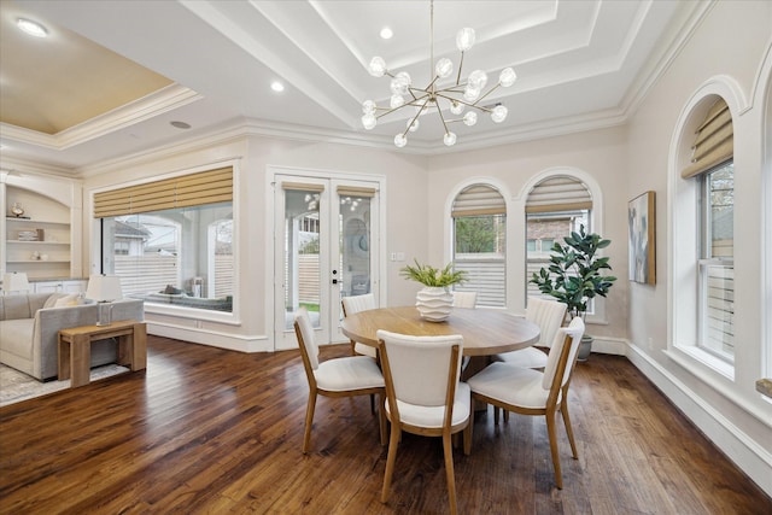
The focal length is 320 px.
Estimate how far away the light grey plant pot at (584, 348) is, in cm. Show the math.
Edge pixels: (588, 335), (582, 362)
Real size ≈ 31.2 cm
Size in pixels = √((588 - 582)² + (362 - 335)²) = 28 px
Depth = focal length × real size / size in pixels = 320 × 31.2 / 28 = 356.6 cm
